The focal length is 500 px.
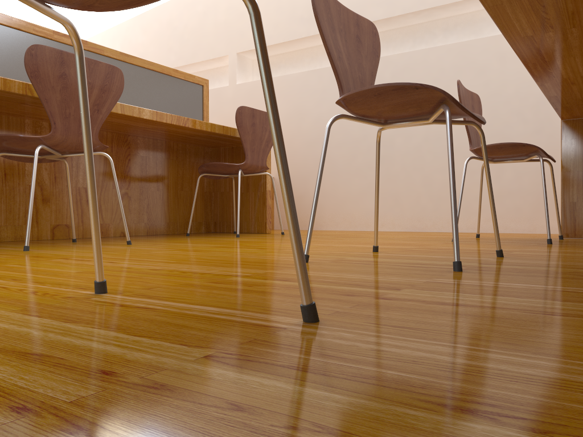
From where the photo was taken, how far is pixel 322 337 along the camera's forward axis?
1.54 feet

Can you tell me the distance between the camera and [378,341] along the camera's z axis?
1.48 ft

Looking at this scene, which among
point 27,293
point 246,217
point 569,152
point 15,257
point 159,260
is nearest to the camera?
point 27,293

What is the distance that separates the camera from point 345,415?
0.93 feet

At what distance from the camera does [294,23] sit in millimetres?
3890

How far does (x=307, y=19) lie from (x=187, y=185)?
65.3 inches

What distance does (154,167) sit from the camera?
9.65 feet

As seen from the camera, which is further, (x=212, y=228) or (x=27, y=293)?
(x=212, y=228)

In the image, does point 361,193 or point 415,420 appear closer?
point 415,420

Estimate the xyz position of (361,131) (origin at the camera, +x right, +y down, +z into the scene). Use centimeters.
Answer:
(50, -62, 358)

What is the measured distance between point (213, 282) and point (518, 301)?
47 centimetres

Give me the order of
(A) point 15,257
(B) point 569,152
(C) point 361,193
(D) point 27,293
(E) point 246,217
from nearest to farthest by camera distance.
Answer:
(D) point 27,293, (A) point 15,257, (B) point 569,152, (E) point 246,217, (C) point 361,193

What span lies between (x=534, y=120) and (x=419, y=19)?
1103mm

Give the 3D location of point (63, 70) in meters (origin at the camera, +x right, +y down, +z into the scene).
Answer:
(-0.79, -0.51, 1.75)

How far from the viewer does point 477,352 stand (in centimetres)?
41

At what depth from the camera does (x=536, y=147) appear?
198 centimetres

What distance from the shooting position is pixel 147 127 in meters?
2.53

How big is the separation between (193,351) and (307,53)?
3944 mm

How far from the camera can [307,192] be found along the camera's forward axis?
3.84 metres

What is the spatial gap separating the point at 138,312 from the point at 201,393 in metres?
0.30

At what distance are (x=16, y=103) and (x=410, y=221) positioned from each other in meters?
2.39

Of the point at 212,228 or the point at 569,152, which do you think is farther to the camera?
the point at 212,228

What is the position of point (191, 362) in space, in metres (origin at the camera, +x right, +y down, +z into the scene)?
(-0.08, 0.11, 0.39)
